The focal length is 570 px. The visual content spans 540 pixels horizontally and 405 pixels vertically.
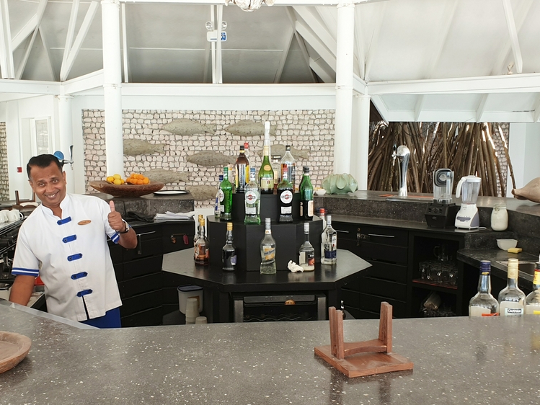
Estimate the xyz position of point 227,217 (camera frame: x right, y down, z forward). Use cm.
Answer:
(-29, 10, 381)

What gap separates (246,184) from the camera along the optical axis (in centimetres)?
370

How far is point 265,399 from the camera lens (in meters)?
1.47

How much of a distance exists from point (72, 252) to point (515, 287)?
2241mm

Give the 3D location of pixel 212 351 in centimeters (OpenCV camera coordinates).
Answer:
(-18, 47, 179)

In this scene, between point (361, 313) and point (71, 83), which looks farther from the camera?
point (71, 83)

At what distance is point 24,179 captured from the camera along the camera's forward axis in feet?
39.0

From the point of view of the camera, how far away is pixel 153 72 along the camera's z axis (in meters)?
11.3

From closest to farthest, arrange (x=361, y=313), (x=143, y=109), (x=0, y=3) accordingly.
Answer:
(x=361, y=313) < (x=0, y=3) < (x=143, y=109)

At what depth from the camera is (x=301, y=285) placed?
3432 mm

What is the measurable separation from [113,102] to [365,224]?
12.6ft

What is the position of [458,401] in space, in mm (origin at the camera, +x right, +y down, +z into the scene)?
(482, 510, 1487)

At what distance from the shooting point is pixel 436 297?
205 inches

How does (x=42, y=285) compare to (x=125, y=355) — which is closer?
(x=125, y=355)

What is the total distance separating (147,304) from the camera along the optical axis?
538 cm

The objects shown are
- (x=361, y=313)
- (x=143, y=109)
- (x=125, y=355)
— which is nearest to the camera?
(x=125, y=355)

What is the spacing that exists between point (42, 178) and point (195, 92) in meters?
7.54

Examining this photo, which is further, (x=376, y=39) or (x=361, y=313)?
(x=376, y=39)

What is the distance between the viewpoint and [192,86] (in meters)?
10.3

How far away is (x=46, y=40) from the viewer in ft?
34.5

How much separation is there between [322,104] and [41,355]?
31.2ft

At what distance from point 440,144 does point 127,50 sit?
676 cm

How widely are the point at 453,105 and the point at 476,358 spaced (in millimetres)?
10731
